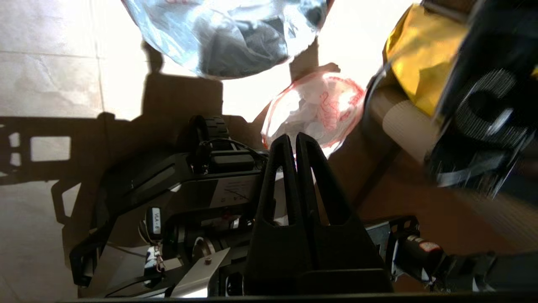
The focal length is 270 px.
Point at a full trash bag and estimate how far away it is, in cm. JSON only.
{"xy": [319, 109], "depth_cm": 80.6}
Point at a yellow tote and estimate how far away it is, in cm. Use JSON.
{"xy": [420, 54], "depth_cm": 79.6}
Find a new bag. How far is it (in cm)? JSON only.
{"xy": [189, 29], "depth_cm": 32.7}
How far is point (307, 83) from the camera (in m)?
0.752
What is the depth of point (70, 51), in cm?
50.0
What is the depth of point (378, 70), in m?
0.932
